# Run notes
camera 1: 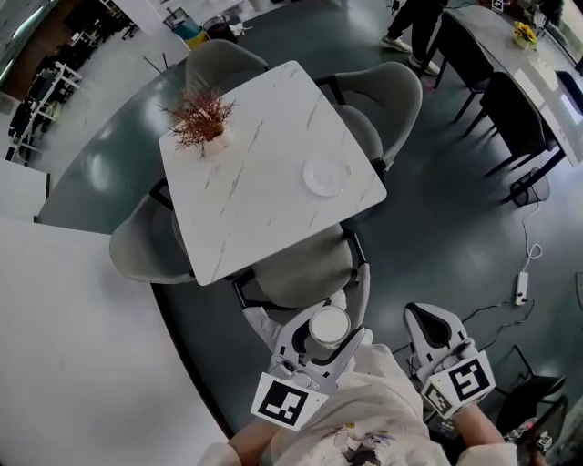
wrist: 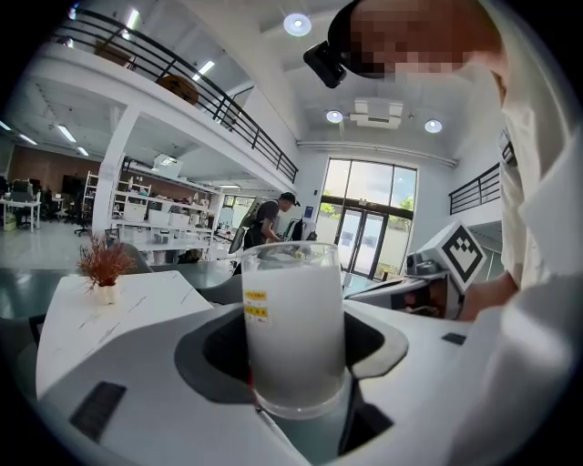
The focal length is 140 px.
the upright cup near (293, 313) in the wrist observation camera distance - 8 cm.
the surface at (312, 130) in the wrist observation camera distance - 483 cm.
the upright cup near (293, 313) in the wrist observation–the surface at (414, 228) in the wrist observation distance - 552 cm.
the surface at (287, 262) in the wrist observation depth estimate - 9 cm.
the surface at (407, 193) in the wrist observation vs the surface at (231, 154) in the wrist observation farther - The surface at (407, 193) in the wrist observation.
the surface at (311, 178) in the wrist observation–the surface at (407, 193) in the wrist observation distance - 364 cm.
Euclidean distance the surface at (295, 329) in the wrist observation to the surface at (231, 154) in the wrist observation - 343 cm.
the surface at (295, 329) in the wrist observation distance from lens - 8 cm.
